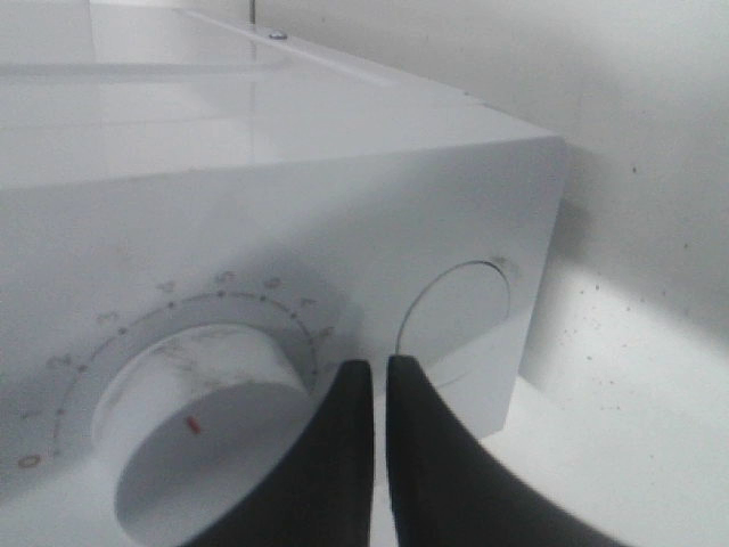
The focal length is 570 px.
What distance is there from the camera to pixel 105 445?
0.089 meters

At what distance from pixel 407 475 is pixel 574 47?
118 millimetres

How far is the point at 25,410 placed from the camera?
8.9 cm

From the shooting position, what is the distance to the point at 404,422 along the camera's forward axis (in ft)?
0.299

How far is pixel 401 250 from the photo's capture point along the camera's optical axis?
11.5 cm

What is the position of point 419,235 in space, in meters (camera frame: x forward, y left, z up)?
(0.116, -0.011, 0.004)

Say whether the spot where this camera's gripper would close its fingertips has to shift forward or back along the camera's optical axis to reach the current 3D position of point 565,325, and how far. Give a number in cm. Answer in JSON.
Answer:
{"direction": "forward", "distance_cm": 4.0}

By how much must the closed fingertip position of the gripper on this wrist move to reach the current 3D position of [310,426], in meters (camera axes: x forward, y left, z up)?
(-0.032, 0.009, 0.004)

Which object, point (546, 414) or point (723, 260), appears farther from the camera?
point (546, 414)

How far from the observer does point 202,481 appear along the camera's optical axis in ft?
0.304

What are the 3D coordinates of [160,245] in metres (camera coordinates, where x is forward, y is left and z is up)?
(0.088, 0.032, 0.001)

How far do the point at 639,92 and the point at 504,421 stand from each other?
94 millimetres

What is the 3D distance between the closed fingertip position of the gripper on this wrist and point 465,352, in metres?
0.032

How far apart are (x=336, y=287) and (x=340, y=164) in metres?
0.024

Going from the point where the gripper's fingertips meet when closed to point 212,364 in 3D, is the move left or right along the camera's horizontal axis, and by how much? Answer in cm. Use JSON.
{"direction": "left", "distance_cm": 2.4}

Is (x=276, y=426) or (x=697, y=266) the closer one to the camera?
(x=276, y=426)

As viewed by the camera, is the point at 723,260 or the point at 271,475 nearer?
the point at 271,475

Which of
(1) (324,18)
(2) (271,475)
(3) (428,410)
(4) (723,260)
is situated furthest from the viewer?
(1) (324,18)

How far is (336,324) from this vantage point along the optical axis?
4.48 inches

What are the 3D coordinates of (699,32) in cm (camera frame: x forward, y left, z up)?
(12.1, -7.0, 4.6)

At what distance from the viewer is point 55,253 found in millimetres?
81

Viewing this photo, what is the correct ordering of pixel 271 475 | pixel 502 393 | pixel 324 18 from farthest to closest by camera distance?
pixel 324 18 → pixel 502 393 → pixel 271 475

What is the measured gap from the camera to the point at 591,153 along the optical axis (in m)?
0.147

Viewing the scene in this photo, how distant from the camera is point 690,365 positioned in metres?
0.130

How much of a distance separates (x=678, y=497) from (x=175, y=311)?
0.399 feet

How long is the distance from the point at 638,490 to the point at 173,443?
11.7cm
